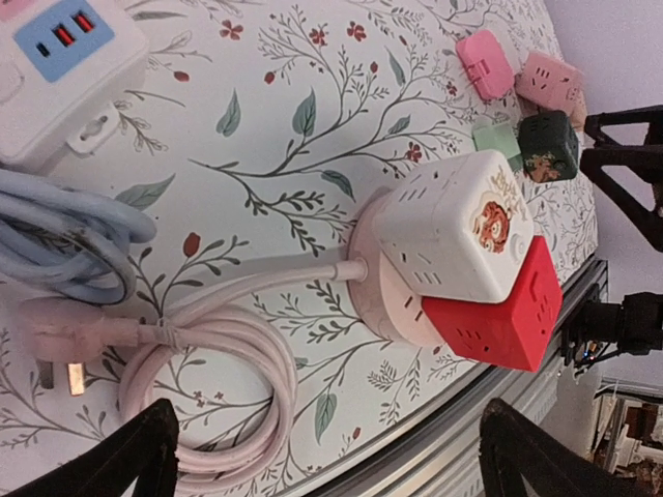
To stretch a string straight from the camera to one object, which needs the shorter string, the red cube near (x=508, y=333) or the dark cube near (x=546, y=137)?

The red cube

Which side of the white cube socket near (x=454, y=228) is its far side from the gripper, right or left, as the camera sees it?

Right

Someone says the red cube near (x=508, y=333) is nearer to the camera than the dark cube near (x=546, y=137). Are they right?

Yes

